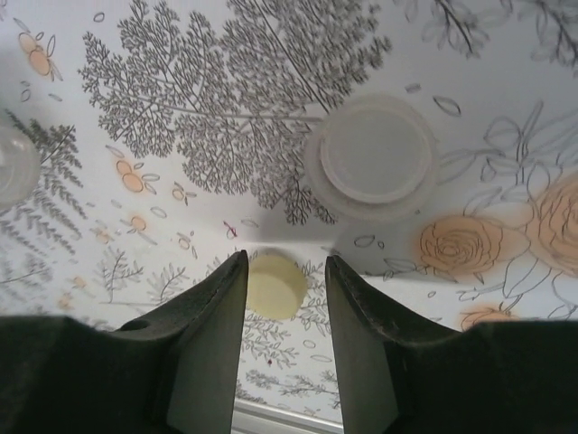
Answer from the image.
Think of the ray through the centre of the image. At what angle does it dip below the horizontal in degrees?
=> 52
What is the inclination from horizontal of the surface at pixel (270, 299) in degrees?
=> 30
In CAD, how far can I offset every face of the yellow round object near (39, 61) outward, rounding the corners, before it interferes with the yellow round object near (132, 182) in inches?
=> 2
